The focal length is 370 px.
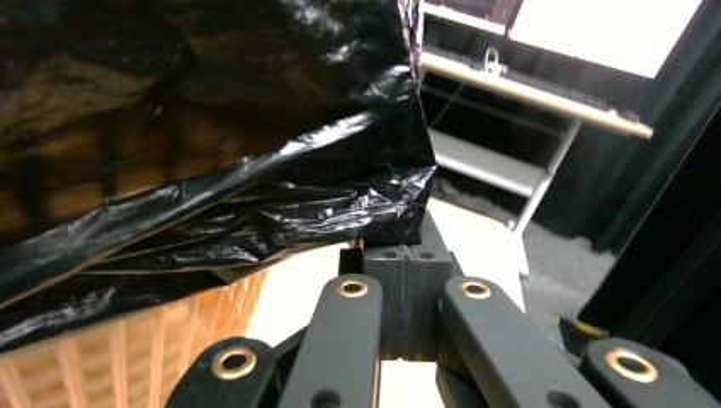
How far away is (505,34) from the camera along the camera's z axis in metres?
1.608

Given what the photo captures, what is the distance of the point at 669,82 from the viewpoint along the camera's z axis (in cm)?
159.8

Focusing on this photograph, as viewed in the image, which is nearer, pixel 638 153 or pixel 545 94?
pixel 545 94

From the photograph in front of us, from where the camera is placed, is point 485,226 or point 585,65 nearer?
point 485,226

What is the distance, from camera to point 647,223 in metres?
1.079

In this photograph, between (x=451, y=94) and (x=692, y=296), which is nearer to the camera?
(x=692, y=296)

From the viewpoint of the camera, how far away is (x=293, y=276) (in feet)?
1.139

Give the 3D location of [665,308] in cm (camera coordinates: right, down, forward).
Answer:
(89.6, 30.8, 107.5)

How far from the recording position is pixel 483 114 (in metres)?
1.860

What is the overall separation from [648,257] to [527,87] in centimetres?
72.0

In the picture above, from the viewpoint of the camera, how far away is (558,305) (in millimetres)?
1483

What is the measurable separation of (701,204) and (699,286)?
0.224 m

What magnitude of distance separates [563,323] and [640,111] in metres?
1.055

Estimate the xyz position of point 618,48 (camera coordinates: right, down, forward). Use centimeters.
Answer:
(100.8, -60.7, 143.1)

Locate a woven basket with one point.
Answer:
(128, 357)

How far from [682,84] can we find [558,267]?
960 mm

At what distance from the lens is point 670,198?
3.366 ft

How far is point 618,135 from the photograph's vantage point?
5.721ft
